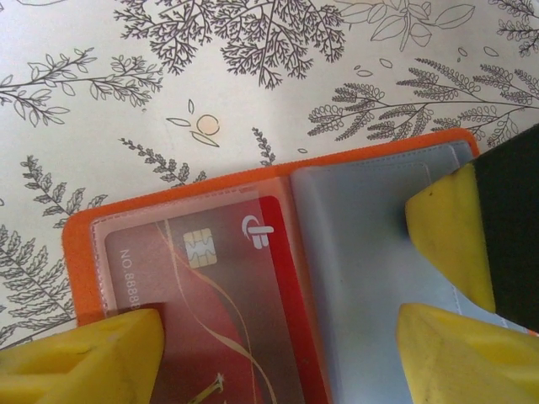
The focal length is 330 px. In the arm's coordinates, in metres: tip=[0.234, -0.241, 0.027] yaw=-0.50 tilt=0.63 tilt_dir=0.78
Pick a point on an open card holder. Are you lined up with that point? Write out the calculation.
Open card holder: at (82, 261)
Where the gripper would land if lowered straight down: (274, 318)
Offset right in the image ≈ -0.057 m
Offset up in the image ≈ 0.019 m
Image right, in the arm's axes = (cos(yaw), sin(yaw)) = (cos(-0.50), sin(-0.50)) = (0.878, -0.479)
Image up, in the arm's axes = (-sin(yaw), cos(yaw)) = (0.479, 0.878)
Move = offset right · image right + offset up · image up = -0.057 · (0.878, -0.479) + 0.019 · (0.479, 0.878) = (-0.041, 0.044) m
New position = tip + move = (0.234, -0.241) + (-0.041, 0.044) = (0.193, -0.197) m
Distance to move = √((-0.041)² + 0.044²) = 0.060 m
Lined up (within 0.02 m)? 0.060 ≥ 0.02, so no
